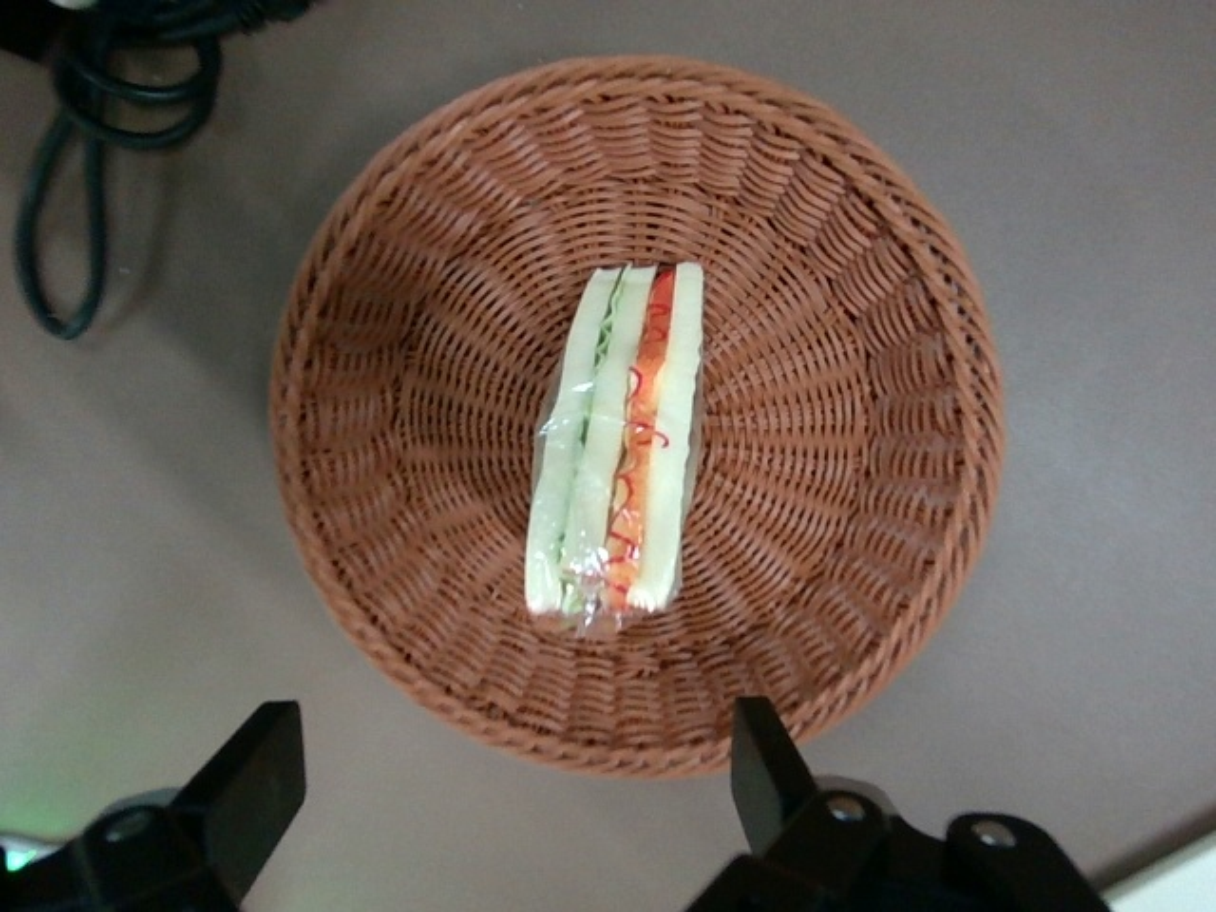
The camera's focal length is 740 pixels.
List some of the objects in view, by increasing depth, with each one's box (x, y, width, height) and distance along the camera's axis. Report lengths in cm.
1. wrapped sandwich: [524, 264, 179, 365], 25.2 cm
2. brown wicker basket: [272, 57, 731, 720], 32.7 cm

